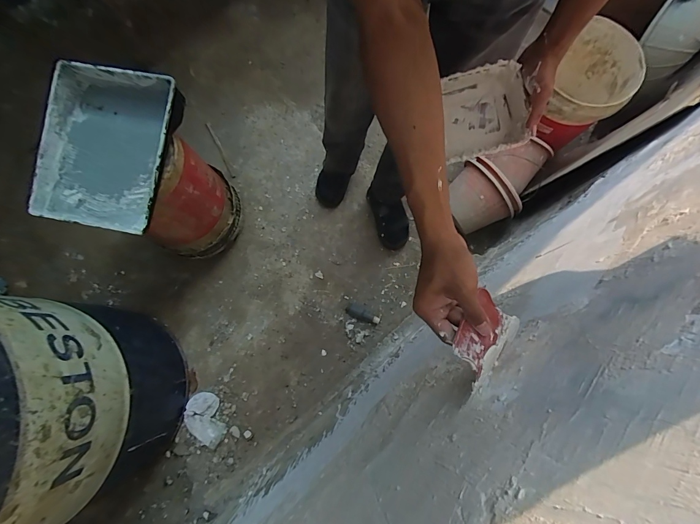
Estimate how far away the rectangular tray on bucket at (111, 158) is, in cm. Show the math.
Opposite edges: (119, 68), (88, 226)
Actual size ≈ 36.2 cm
Size in the image = √((119 - 88)² + (226 - 68)²) = 161 px
Focal length ≈ 340 px
Distance from the camera = focal length · actual size / size in the image = 340 · 36.2 / 161 = 76.4 cm
